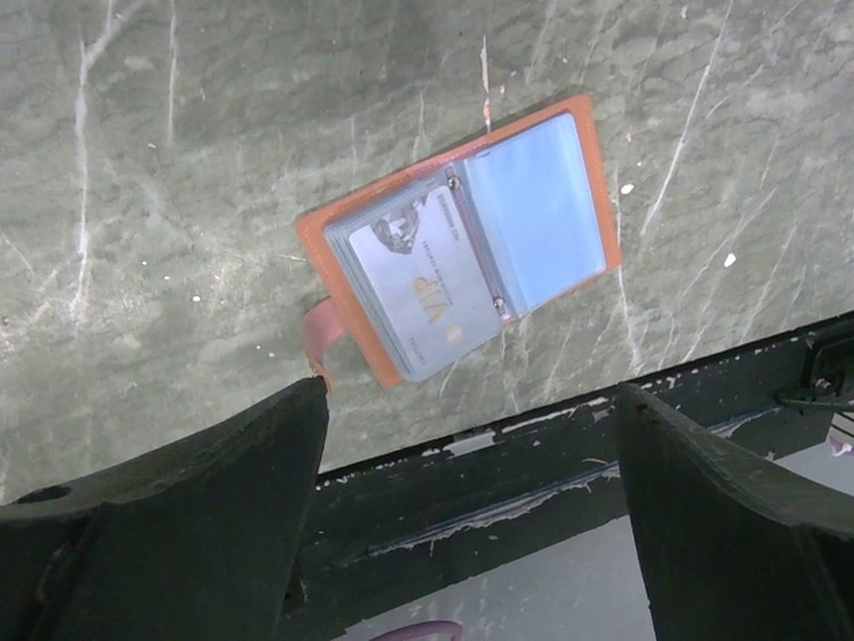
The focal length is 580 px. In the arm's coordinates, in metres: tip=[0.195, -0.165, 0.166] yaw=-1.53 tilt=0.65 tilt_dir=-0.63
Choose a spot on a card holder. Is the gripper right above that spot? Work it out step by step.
Card holder: at (475, 234)
Where the gripper would land: (352, 254)
Offset right in the picture ≈ 0.066 m
Offset up in the picture ≈ 0.001 m
Picture right, in the arm's axes = (cos(yaw), sin(yaw)) = (cos(-1.53), sin(-1.53)) = (0.041, -0.999)
Picture up, in the arm's axes = (-sin(yaw), cos(yaw)) = (0.999, 0.041)
Move = offset right × picture right + offset up × picture up = 0.066 × (0.041, -0.999) + 0.001 × (0.999, 0.041) = (0.004, -0.066) m
Target = tip + move = (0.195, -0.165) + (0.004, -0.066) = (0.199, -0.231) m
Distance to move = √(0.004² + (-0.066)²) = 0.066 m
Lined up (within 0.02 m)? 0.066 ≥ 0.02, so no
